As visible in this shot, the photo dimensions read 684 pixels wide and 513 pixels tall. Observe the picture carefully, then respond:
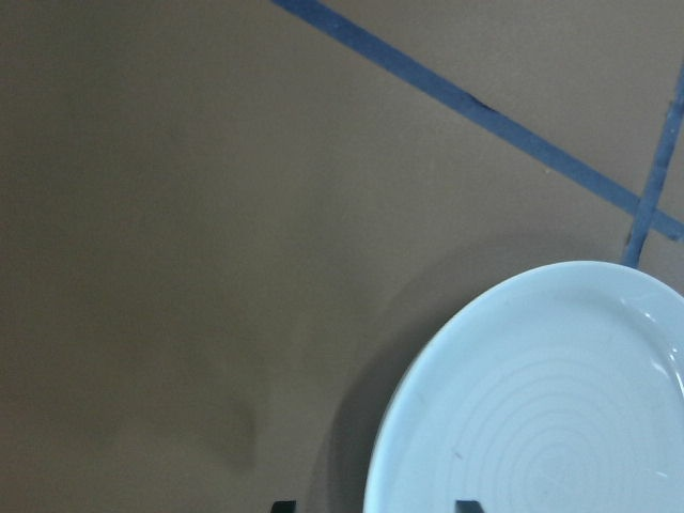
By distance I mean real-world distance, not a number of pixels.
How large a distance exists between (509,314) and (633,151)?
105 millimetres

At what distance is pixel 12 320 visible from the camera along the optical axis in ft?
0.51

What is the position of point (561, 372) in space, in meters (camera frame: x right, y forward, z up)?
(0.093, 0.211, -0.048)

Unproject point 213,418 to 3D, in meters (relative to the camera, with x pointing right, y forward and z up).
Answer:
(-0.045, 0.173, -0.055)

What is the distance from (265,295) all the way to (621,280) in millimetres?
146

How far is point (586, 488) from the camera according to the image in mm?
214

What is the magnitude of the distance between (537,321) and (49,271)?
181 millimetres

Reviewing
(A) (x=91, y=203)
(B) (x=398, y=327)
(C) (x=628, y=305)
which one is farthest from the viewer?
(C) (x=628, y=305)

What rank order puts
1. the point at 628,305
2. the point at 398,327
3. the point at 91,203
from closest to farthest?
the point at 91,203 < the point at 398,327 < the point at 628,305

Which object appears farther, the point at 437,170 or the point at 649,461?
the point at 649,461

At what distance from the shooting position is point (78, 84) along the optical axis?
164mm

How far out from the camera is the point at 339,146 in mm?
189

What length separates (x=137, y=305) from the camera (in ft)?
0.55

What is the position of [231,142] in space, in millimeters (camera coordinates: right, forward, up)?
(-40, 178, 42)

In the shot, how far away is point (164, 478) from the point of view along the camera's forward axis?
0.17 meters

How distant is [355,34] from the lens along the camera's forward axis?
19.2 cm

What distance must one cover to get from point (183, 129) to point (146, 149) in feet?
0.05

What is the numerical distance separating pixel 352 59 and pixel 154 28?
7.2cm

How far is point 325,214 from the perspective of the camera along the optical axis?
0.614 ft

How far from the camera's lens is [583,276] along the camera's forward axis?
20.0 centimetres

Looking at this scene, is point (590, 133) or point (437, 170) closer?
point (437, 170)

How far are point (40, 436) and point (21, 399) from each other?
0.044 feet

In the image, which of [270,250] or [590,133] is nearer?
[270,250]
